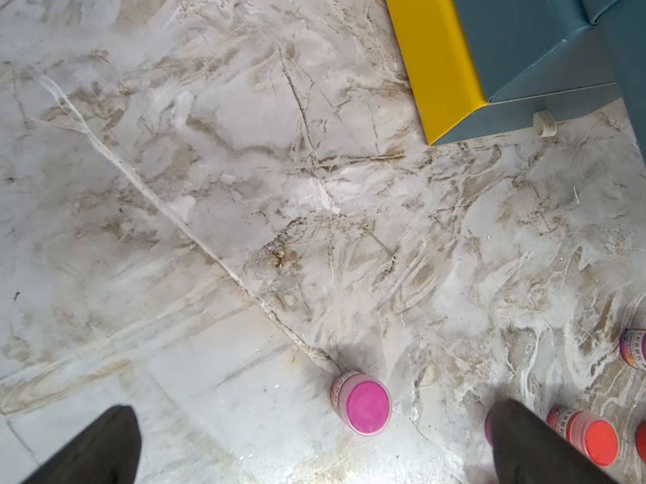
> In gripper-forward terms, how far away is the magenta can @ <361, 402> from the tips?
10cm
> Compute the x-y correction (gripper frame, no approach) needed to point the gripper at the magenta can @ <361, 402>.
Right 3cm, down 12cm
